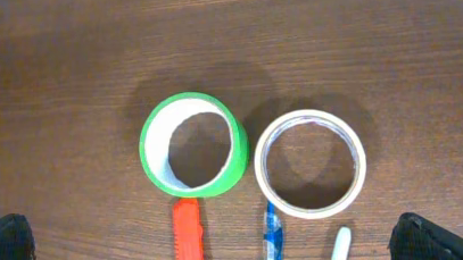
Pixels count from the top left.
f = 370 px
Work out how far left or right the green tape roll at [188, 105] is from the claw. Estimate: 2.5 centimeters to the left.
would 11 centimeters of forward travel leave the gripper short of the white tape roll at [302, 117] yes
Measured only along the gripper's pointing direction, how far away from the fingertips is the green tape roll at [188, 105]? It's 23.8 centimeters.
Relative to where the hand is now, is the white tape roll at [302, 117] left or right? I'd say right.
